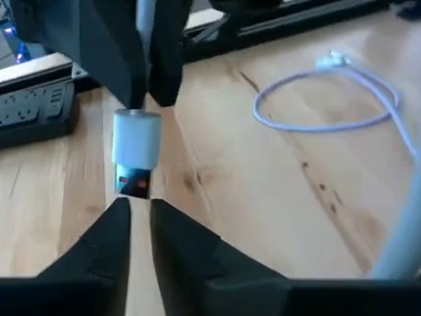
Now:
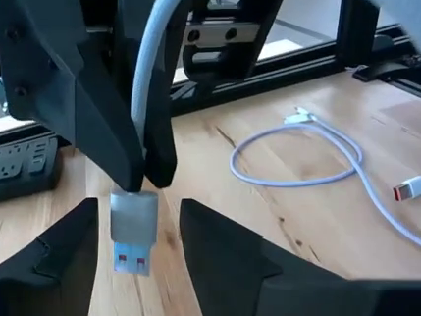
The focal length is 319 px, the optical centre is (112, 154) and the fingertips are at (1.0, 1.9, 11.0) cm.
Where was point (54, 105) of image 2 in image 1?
[62, 25]
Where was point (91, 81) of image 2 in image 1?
out of view
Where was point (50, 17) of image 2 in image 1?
out of view
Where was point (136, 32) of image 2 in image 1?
out of view
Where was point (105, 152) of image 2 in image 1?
[109, 69]
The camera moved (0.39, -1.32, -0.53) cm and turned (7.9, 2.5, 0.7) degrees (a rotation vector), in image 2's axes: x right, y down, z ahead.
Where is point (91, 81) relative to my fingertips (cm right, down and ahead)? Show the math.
In image 1: out of view, so can't triangulate
Depth by eye ≈ 9.3 cm
Right of the camera = (x - centre x) × depth / focal length = (91 - 112) × 9.3 / 319 = -0.6 cm
Down from the camera = (y - centre y) × depth / focal length = (81 - 154) × 9.3 / 319 = -2.1 cm
Offset = (right, down, depth) - fingertips = (-0.6, -2.1, 9.3) - (1.0, 1.9, 11.0) = (-1.6, -4.0, -1.7) cm
Between the fingers? no
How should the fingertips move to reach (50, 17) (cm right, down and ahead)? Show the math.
In image 1: out of view, so can't triangulate
Depth by eye ≈ 10.3 cm
Right of the camera = (x - centre x) × depth / focal length = (50 - 112) × 10.3 / 319 = -2.0 cm
Down from the camera = (y - centre y) × depth / focal length = (17 - 154) × 10.3 / 319 = -4.4 cm
Offset = (right, down, depth) - fingertips = (-2.0, -4.4, 10.3) - (1.0, 1.9, 11.0) = (-3.0, -6.3, -0.7) cm
Between the fingers? no
